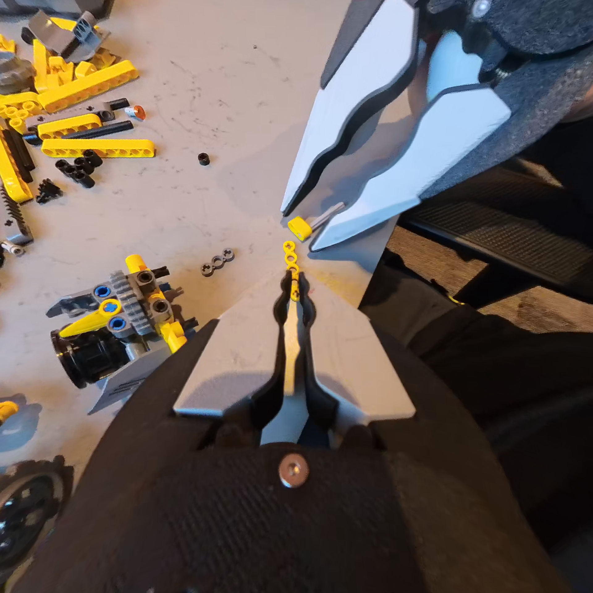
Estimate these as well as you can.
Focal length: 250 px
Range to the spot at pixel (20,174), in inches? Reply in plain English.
From the viewpoint of this photo, the spot at pixel (20,174) is 6.4in away.
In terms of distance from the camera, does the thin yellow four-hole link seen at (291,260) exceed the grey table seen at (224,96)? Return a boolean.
false
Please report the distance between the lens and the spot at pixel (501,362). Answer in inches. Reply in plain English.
Measured from the camera, the spot at pixel (501,362) is 6.9in away.
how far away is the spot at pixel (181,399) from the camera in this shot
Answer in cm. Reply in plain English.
From where the picture was taken, the spot at pixel (181,399) is about 6.7cm away.
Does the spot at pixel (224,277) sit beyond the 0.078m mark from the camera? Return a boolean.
true
